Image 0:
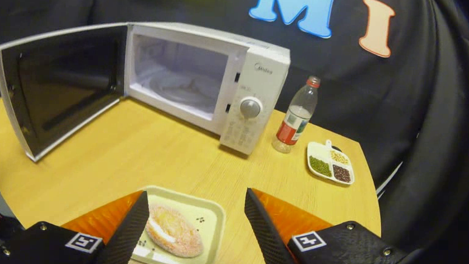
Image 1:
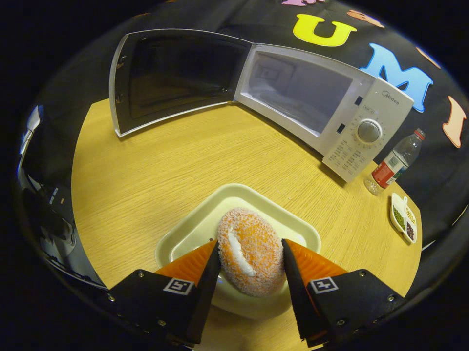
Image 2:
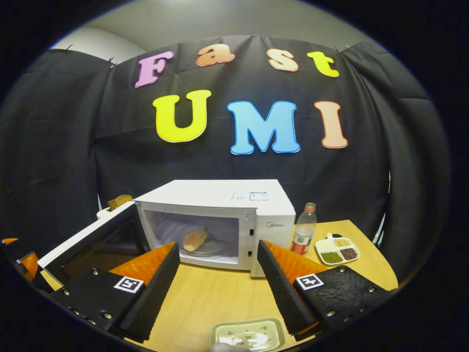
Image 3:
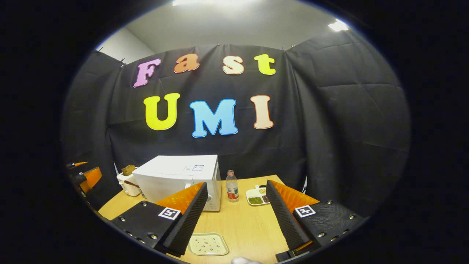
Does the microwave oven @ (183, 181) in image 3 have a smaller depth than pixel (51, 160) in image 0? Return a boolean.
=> False
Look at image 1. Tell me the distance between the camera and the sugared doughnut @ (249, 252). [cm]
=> 11.2
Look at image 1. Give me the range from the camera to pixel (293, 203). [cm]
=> 21.3
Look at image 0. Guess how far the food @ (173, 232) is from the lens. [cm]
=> 21.8
